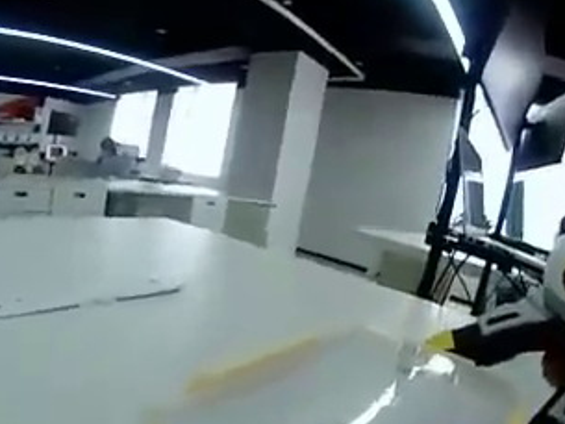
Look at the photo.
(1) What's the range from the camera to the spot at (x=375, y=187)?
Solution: 209.8 inches
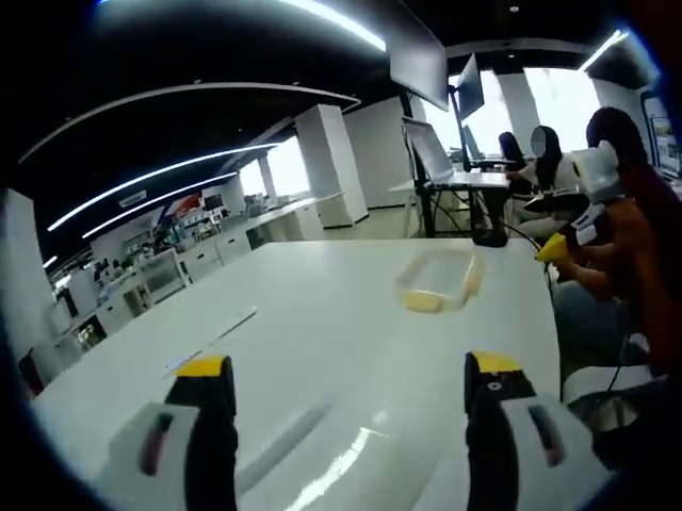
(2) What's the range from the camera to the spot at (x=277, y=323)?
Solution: 16.6 inches
